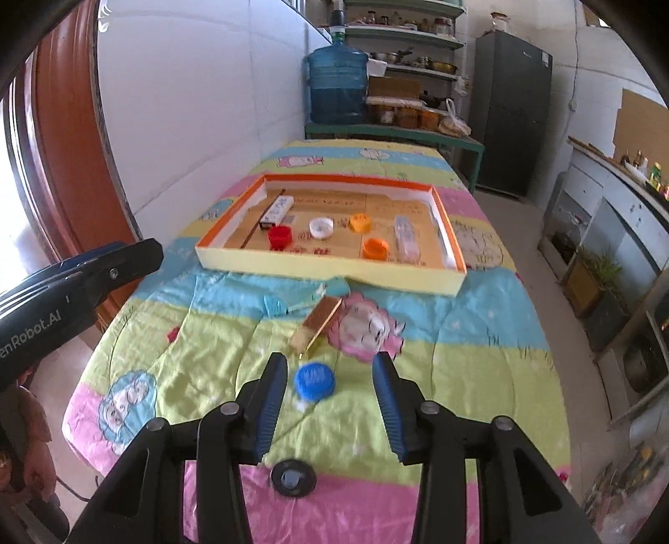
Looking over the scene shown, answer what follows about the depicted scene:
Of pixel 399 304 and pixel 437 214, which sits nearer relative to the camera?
pixel 399 304

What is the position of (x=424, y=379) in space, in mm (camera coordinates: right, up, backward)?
(77, -72, -194)

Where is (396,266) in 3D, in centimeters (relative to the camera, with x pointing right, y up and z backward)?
(6.3, 2.5, -24.3)

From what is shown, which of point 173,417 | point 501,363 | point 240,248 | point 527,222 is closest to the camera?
point 173,417

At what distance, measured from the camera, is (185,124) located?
12.07 inches

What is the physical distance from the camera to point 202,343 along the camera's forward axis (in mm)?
220

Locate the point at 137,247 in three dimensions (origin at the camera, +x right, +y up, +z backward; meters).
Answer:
(-0.103, 0.024, -0.106)

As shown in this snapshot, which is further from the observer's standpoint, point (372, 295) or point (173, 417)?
point (372, 295)

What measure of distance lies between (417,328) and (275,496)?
186 millimetres

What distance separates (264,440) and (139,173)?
1.188ft

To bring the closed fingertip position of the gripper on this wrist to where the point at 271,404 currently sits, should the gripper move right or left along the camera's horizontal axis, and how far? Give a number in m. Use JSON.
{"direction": "left", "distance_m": 0.024}

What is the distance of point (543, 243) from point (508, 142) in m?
0.97

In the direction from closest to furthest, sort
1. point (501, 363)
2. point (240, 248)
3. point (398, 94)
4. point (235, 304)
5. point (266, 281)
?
point (501, 363), point (235, 304), point (266, 281), point (240, 248), point (398, 94)

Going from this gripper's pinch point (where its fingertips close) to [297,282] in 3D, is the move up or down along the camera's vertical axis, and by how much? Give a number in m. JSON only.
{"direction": "up", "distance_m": 0.047}

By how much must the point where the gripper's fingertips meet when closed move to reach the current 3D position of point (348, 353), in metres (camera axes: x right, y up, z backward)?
(0.014, -0.016, -0.084)

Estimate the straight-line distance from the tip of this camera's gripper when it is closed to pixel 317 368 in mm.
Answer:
65

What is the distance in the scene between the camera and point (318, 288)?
0.25 m

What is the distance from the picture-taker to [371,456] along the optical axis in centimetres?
15.2

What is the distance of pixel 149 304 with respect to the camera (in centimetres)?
25.1

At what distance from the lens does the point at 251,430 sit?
69 mm

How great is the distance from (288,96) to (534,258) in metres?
1.54

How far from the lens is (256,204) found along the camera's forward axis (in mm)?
399

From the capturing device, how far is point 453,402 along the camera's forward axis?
0.18 metres

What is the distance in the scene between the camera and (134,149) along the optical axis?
0.731 ft

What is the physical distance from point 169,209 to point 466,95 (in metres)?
2.28

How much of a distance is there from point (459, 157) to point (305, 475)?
8.743 ft

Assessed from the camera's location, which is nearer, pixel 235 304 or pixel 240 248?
pixel 235 304
